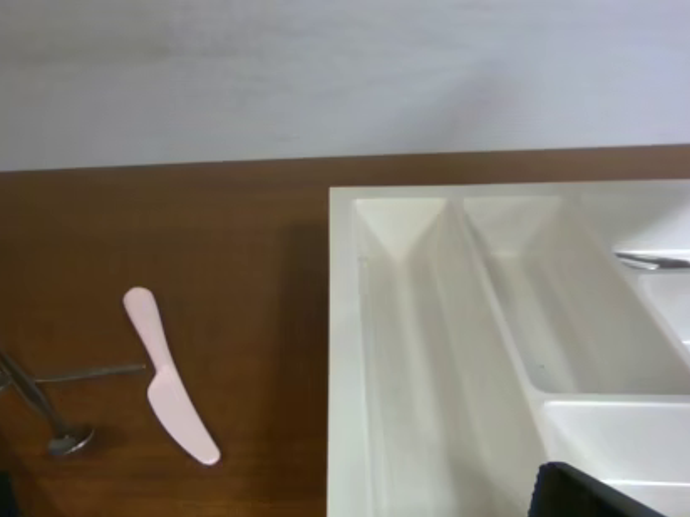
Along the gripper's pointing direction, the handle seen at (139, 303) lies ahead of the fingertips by 0.290 metres.
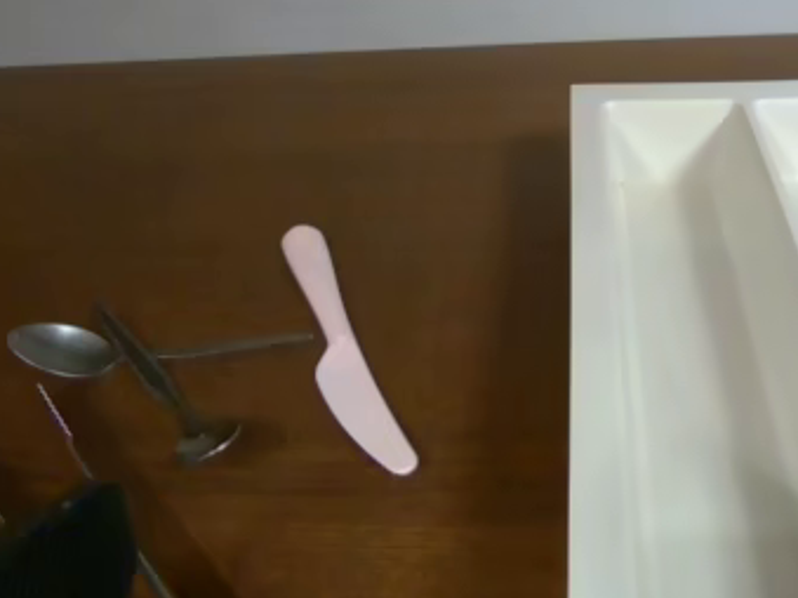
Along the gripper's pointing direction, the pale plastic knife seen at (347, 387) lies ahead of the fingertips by 0.192 metres.
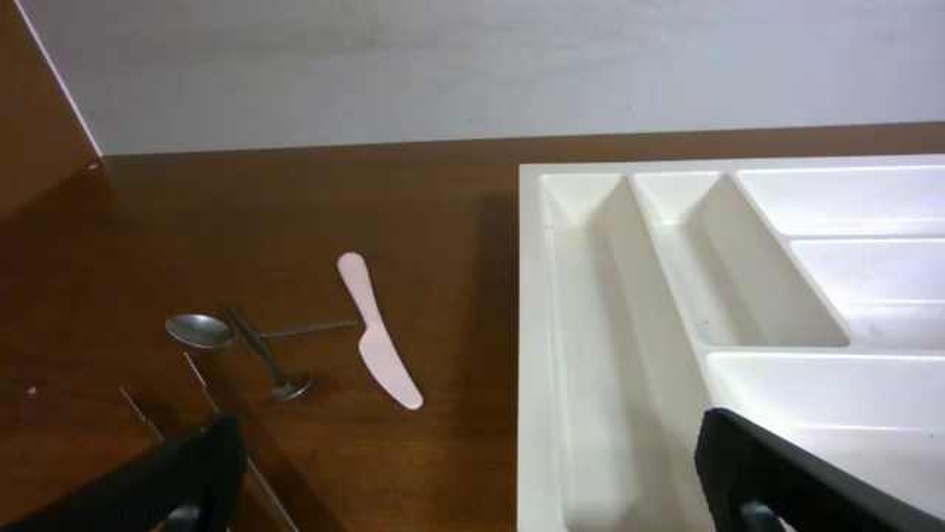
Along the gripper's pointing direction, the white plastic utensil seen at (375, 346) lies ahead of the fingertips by 0.199 metres.
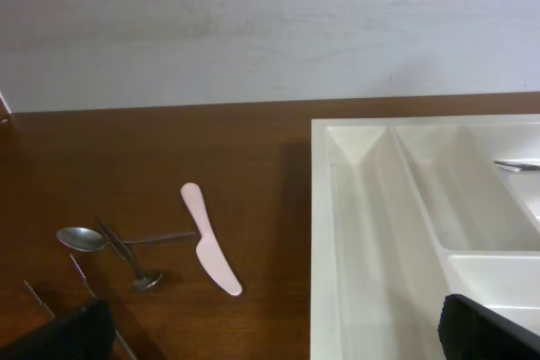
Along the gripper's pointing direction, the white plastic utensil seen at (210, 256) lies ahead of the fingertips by 0.192 metres.
